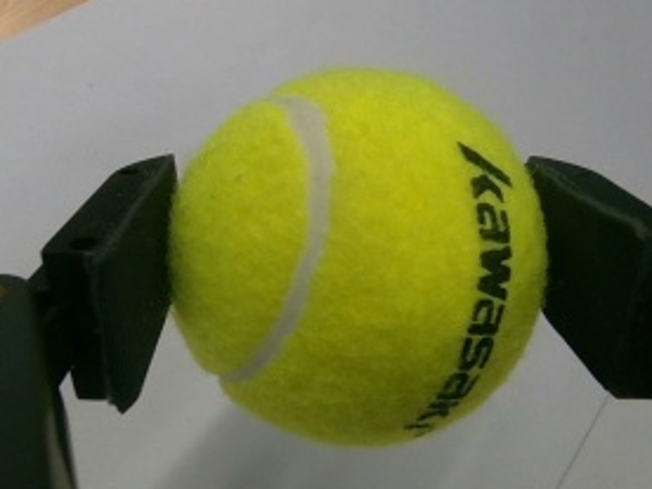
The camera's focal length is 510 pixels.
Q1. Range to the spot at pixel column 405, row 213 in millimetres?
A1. That's 77 mm.

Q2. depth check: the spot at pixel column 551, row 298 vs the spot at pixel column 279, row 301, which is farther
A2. It's the spot at pixel column 551, row 298.

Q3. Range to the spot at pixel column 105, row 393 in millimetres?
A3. That's 81 mm.

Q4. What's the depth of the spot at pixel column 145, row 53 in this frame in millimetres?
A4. The camera is 248 mm from the spot at pixel column 145, row 53.

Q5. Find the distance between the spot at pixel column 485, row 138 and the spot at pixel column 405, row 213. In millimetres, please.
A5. Around 24 mm.

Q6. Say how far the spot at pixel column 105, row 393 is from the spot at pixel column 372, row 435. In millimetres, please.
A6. Roughly 45 mm in a straight line.

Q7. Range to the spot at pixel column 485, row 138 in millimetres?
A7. It's 88 mm away.

